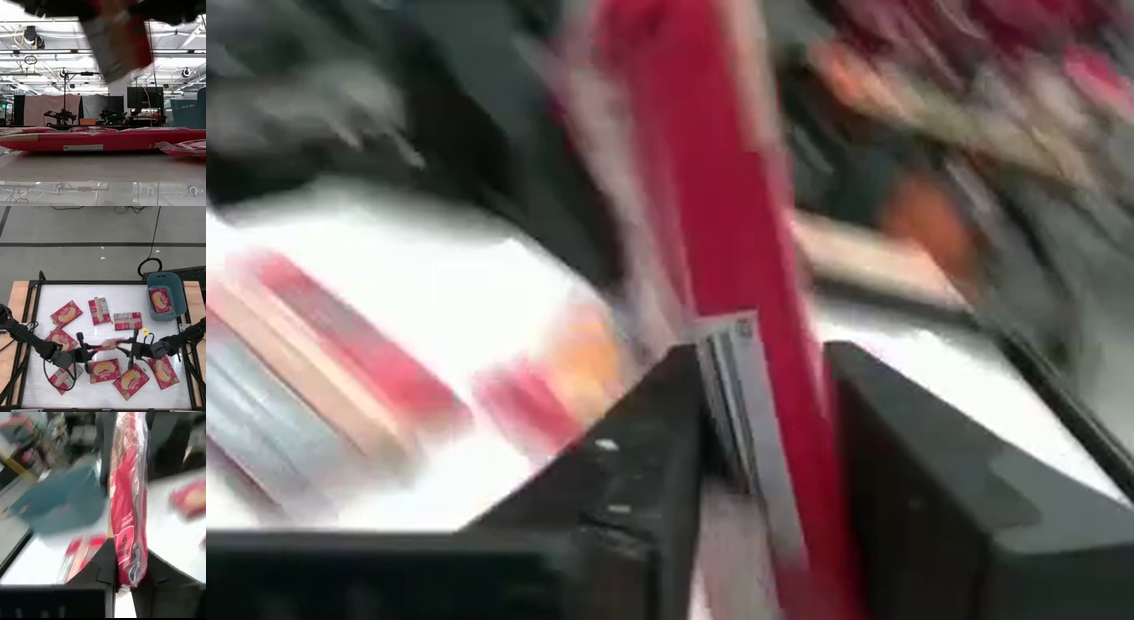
Q1. State the up/down offset of the bag at (705, 217) from the gripper's pointing line in the gripper frame.
A1. Looks like 0.029 meters up.

Q2. What's the sideways correction so the jaws line up with the bag at (705, 217)?
A2. 0.008 meters to the left, more or less.

